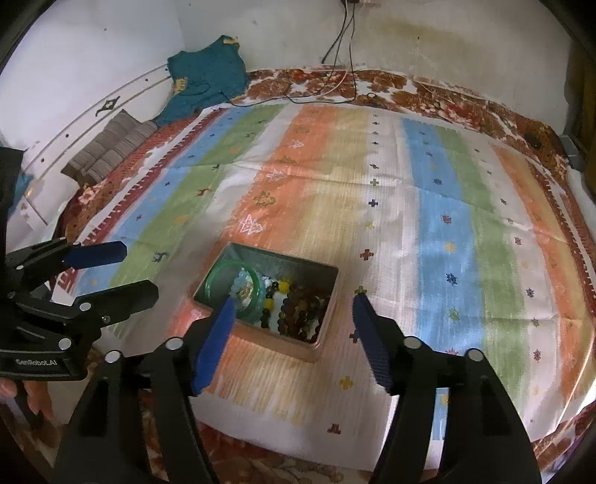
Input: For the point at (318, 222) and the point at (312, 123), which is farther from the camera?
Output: The point at (312, 123)
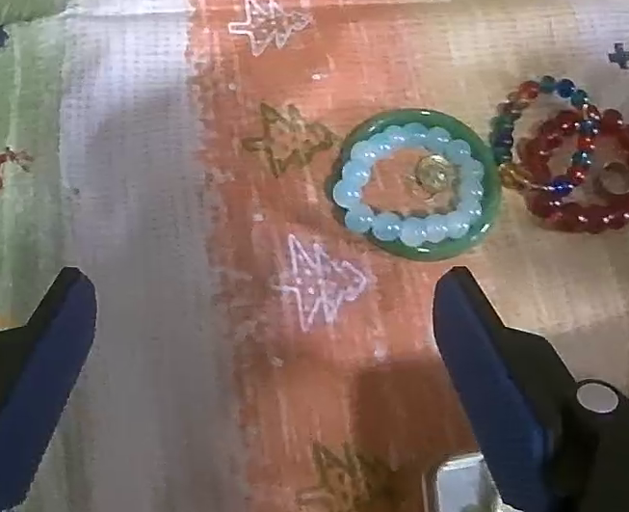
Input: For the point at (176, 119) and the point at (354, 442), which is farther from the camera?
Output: The point at (176, 119)
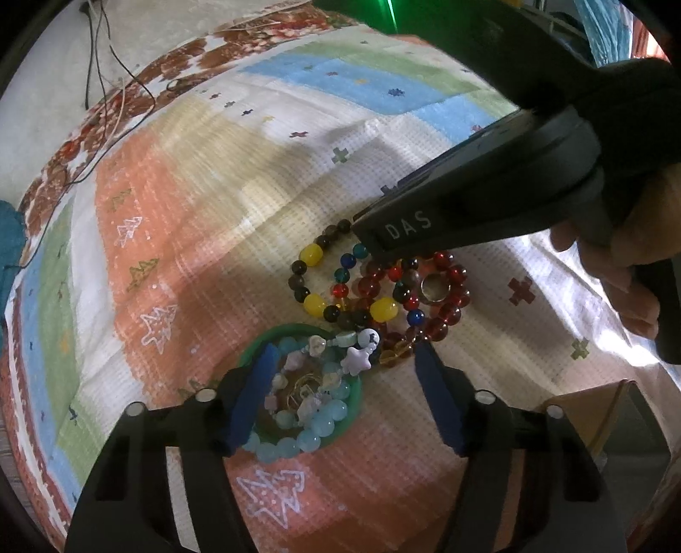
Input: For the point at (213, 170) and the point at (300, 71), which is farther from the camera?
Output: The point at (300, 71)
